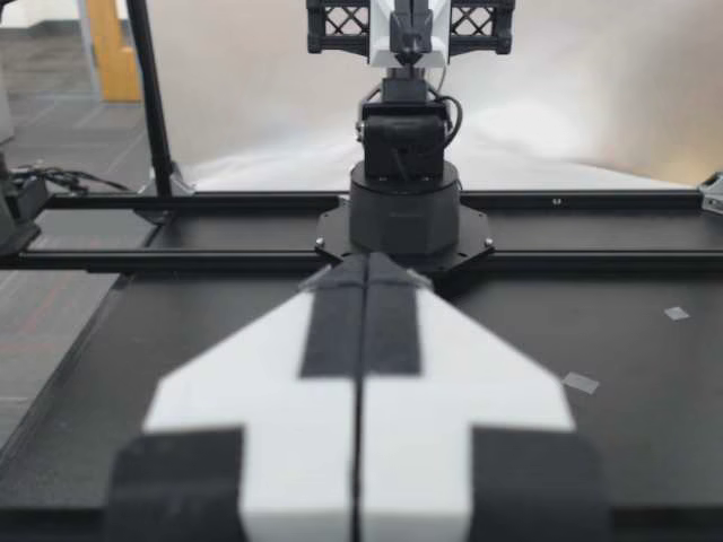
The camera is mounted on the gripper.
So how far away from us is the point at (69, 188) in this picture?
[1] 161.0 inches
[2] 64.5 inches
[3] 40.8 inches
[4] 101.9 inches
3
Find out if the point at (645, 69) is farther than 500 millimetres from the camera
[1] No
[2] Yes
2
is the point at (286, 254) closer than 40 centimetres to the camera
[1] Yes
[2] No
2
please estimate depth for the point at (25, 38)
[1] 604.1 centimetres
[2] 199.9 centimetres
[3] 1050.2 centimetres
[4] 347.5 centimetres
1
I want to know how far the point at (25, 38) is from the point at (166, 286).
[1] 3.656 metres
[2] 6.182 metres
2
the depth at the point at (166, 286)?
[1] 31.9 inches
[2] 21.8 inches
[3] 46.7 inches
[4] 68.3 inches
1
